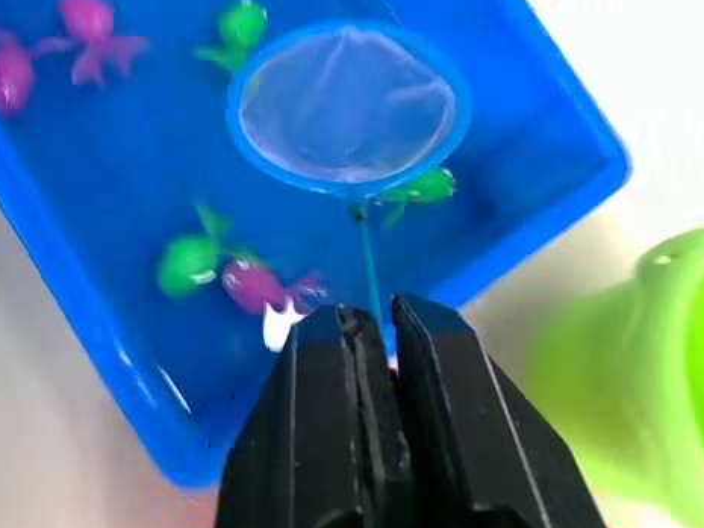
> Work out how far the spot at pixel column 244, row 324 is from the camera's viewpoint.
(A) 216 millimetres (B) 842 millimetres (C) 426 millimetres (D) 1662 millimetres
(A)
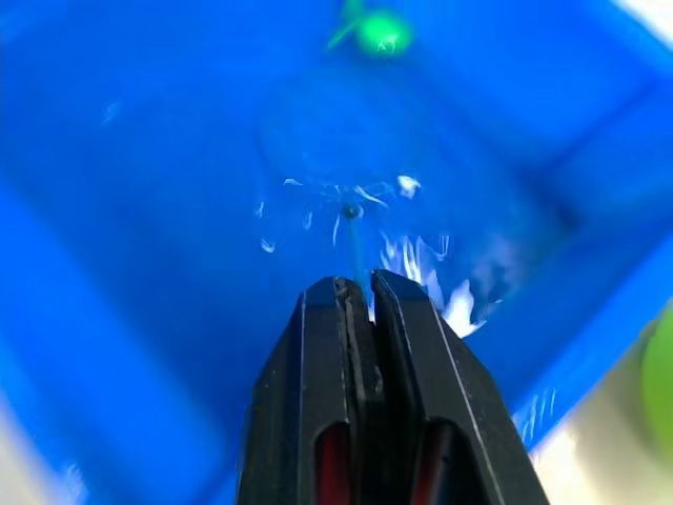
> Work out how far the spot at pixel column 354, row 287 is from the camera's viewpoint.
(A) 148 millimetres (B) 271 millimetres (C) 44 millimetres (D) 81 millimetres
(D)
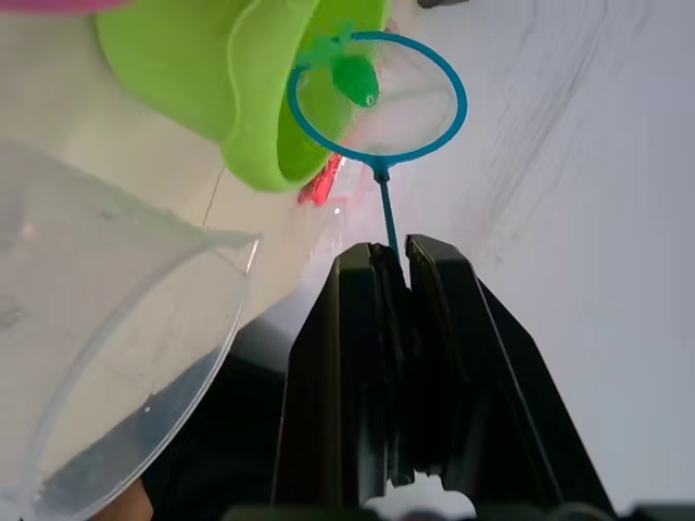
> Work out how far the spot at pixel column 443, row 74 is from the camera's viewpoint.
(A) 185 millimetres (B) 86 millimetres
(A)
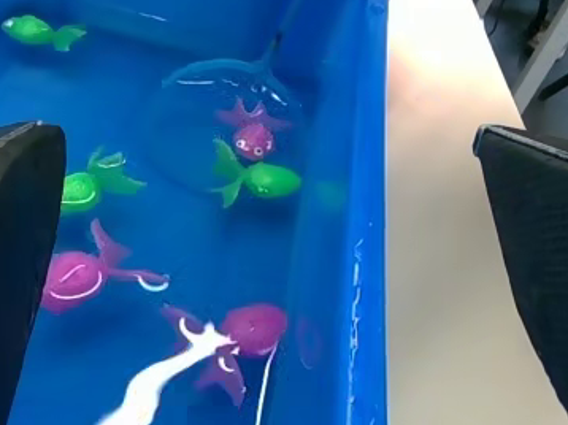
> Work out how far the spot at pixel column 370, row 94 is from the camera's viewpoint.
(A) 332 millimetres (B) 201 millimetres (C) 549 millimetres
(B)
